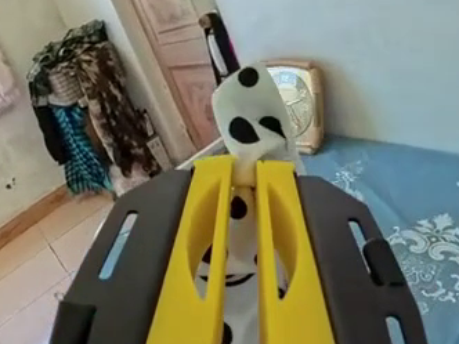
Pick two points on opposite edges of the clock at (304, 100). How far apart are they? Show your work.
Real span ≈ 38.9 cm
Opposite edges: (290, 60), (320, 145)
Span in pixels = √((320 - 290)² + (145 - 60)²) = 90 px
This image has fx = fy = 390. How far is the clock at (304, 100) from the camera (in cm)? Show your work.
Distance from the camera = focal length · real span / span in pixels = 390 · 38.9 / 90 = 168.6 cm
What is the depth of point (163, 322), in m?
0.070
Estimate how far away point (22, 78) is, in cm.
320.5
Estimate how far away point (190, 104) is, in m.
2.762
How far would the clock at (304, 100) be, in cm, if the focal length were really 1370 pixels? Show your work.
Distance from the camera = focal length · real span / span in pixels = 1370 · 38.9 / 90 = 592.1 cm
